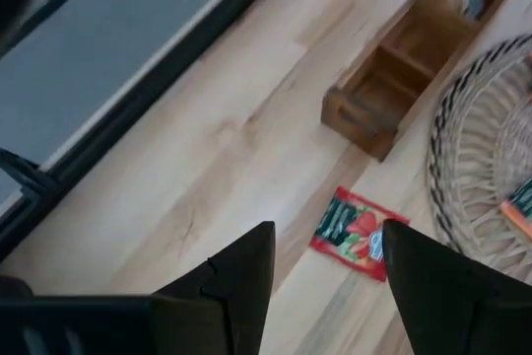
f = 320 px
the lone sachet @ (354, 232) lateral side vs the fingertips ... right
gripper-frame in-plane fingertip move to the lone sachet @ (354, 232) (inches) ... 1.5 right, then 3.6 down
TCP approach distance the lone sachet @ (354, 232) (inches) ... 6.7
